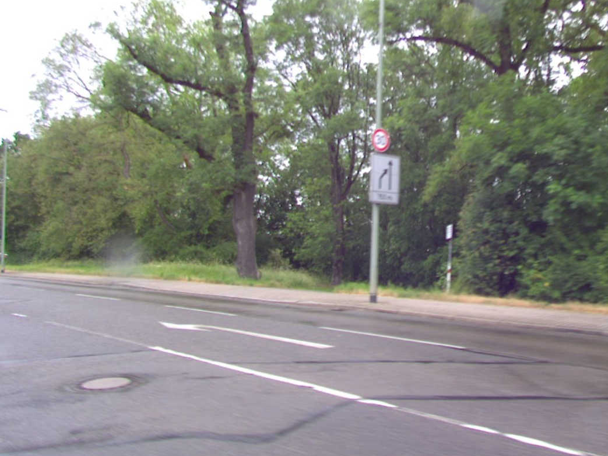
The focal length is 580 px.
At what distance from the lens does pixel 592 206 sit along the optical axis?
44.2ft

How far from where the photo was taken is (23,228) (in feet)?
201

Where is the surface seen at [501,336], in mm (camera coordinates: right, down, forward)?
(5587, 2974, 15797)

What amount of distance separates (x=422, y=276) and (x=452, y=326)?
29.0 m

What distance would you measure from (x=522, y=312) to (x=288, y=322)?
5.08 meters

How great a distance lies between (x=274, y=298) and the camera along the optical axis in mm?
17515

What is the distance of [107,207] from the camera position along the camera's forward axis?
4342cm

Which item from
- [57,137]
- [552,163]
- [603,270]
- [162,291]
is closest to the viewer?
[603,270]

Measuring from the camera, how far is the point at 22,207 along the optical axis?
6035 cm

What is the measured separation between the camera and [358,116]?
34.1m

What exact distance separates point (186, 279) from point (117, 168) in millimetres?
22845

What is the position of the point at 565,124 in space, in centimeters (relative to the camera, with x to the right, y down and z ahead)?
(693, -268, 1459)

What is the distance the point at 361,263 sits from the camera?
189 ft

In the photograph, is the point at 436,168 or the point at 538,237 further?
the point at 436,168

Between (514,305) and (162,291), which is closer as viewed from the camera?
(514,305)

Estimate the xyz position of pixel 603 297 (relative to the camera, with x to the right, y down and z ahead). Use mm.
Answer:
(7574, 1723, 13788)

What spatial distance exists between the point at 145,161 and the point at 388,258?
851 inches

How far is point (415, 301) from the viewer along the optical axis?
1488 centimetres

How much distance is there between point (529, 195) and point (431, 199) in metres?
12.0

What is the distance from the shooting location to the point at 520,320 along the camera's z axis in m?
11.1

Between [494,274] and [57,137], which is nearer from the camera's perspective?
[494,274]

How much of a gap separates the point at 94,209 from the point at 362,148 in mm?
21112

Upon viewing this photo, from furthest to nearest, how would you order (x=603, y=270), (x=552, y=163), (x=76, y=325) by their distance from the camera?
(x=552, y=163)
(x=603, y=270)
(x=76, y=325)
